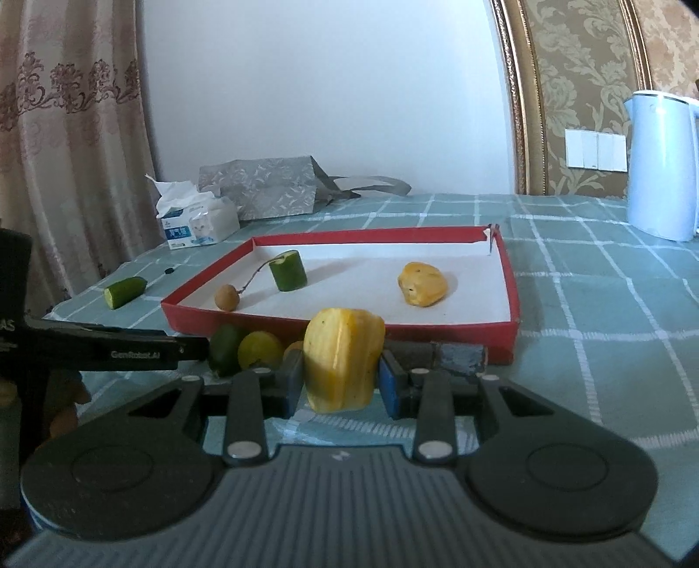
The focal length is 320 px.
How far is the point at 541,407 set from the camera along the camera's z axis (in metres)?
0.066

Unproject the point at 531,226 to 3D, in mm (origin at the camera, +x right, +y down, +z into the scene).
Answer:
(286, -75, 422)

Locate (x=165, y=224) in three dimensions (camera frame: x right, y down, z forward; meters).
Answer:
(-0.356, -0.108, 0.594)

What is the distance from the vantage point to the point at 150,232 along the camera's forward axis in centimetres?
114.9

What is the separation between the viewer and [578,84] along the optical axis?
0.494 metres

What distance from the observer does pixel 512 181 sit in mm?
694

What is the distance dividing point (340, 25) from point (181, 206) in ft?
2.146

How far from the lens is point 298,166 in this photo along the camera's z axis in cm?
61.6

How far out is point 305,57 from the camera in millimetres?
784

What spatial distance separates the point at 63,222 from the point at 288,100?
0.833m

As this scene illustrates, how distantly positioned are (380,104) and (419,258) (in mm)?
602

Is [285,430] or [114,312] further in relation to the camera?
[114,312]

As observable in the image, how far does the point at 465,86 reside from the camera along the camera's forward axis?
0.680 m

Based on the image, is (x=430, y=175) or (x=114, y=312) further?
(x=430, y=175)

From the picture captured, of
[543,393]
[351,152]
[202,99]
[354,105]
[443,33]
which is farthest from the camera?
[202,99]

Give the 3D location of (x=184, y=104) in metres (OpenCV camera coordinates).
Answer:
(-0.573, -0.638, 0.986)

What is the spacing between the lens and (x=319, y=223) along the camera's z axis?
59.3 cm

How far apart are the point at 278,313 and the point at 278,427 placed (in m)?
0.141

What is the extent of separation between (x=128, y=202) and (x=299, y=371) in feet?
4.054

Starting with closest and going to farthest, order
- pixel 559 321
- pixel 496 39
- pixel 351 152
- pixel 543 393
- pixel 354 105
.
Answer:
pixel 543 393
pixel 559 321
pixel 496 39
pixel 354 105
pixel 351 152

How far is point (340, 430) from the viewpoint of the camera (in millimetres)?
174

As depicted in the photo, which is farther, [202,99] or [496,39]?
[202,99]

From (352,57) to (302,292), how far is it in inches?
29.12
